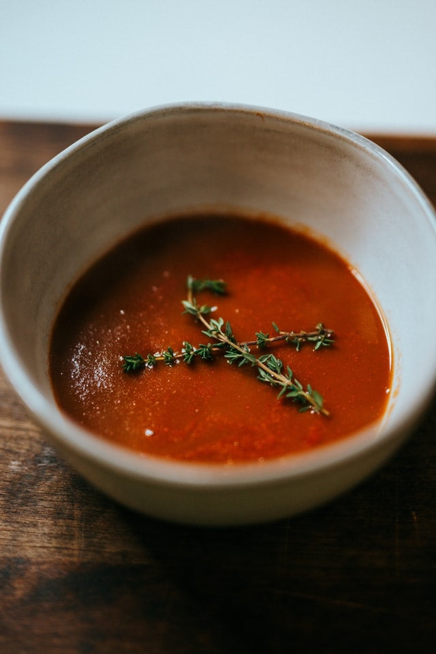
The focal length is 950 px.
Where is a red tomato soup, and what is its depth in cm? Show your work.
Location: (219, 385)
Edge pixels: (52, 344), (387, 341)
Size in pixels = sqrt((387 - 52)^2 + (344 - 341)^2) = 335 px
Physical size ≈ 10.0 cm
Depth = focal length * physical size / size in pixels = 950 * 10.0 / 335 = 28.4 cm
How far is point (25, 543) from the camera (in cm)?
24.9
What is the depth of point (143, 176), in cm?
31.1
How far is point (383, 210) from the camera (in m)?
0.287
